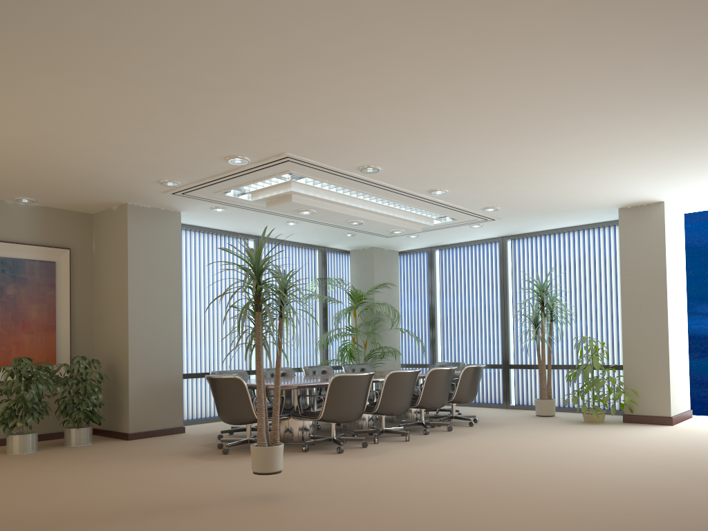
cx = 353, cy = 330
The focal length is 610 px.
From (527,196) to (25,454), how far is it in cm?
677

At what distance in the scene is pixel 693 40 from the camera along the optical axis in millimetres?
3870

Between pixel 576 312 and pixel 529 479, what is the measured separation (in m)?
5.65

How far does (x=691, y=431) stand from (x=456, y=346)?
15.0ft

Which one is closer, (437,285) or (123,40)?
(123,40)

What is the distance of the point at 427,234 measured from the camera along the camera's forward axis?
1047 cm

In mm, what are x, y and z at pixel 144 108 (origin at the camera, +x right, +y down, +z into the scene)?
(-1650, -1747, 4794)

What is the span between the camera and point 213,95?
4.58 meters

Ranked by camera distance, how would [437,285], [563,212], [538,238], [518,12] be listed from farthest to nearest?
[437,285] → [538,238] → [563,212] → [518,12]

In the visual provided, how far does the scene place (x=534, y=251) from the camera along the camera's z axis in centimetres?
1050

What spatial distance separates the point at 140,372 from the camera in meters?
7.90

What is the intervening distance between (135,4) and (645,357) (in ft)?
24.9

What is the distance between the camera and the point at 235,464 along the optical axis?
237 inches

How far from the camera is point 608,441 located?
6.99 meters

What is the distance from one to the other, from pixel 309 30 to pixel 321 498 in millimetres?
3205

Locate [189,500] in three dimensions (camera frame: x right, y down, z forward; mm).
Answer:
(-1240, 1282, 4583)

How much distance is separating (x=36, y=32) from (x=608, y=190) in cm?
648

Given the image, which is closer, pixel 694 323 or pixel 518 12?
pixel 518 12

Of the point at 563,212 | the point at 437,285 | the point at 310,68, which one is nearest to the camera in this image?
the point at 310,68

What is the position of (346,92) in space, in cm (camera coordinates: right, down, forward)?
(-5, -178, 458)

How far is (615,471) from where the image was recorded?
17.6 feet

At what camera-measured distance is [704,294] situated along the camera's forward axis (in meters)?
31.3

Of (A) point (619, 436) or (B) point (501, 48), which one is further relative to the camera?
(A) point (619, 436)
